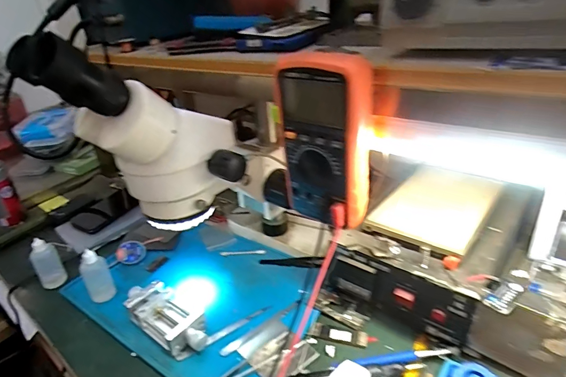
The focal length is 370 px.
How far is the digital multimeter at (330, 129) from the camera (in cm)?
38.1
